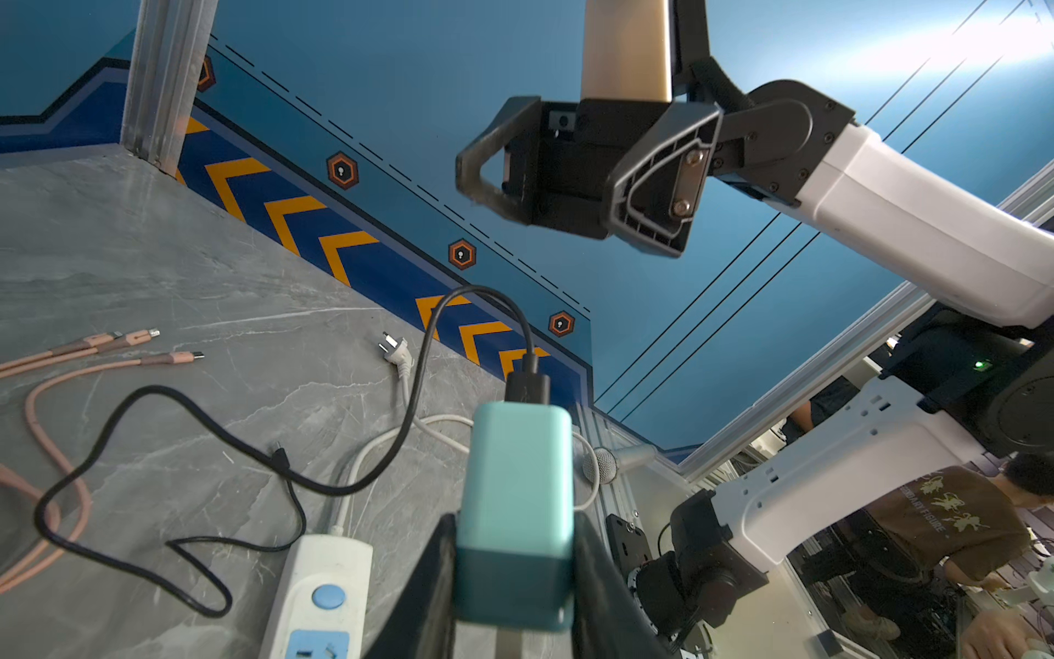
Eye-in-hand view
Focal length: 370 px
**Question:** Which object lies further away from the lens, the white power strip or the teal plug? Use a full sentence.
**Answer:** When the white power strip and the teal plug are compared by camera distance, the farther is the white power strip.

**Question:** Give me the direct distance from the white power strip seen at (316, 621) to the teal plug seen at (517, 500). Give it in meters. Use a full sentence.
**Answer:** Measured in 3D, the distance from the white power strip seen at (316, 621) to the teal plug seen at (517, 500) is 0.224 m.

**Question:** Would you mind estimating how wide the teal plug is (meters)? Use a full sentence.
**Answer:** The width across the teal plug works out to 0.026 m.

